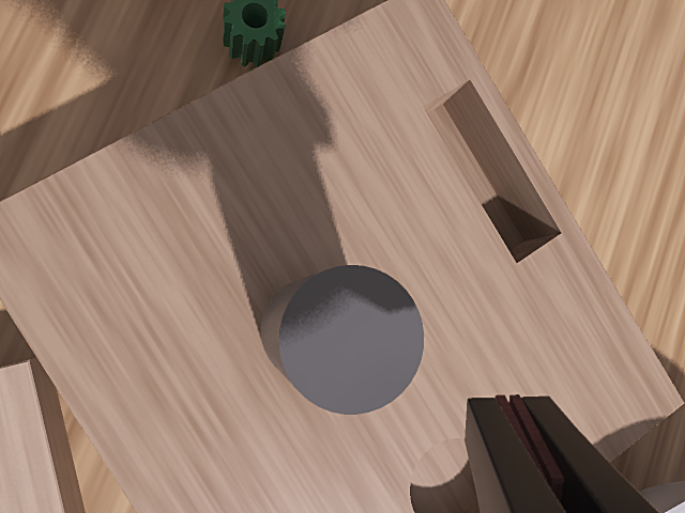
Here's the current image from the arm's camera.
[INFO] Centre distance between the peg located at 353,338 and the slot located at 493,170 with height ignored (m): 0.085
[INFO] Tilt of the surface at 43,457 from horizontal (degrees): 1
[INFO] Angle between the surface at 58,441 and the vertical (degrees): 0
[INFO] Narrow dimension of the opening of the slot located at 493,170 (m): 0.021
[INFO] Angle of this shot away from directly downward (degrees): 13
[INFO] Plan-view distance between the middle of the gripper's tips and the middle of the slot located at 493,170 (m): 0.081
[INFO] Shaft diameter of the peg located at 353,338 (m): 0.034
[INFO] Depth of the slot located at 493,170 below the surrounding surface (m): 0.027
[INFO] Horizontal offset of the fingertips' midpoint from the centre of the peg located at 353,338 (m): 0.026
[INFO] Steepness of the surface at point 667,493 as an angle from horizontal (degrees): 81
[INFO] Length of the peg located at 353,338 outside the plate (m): 0.060
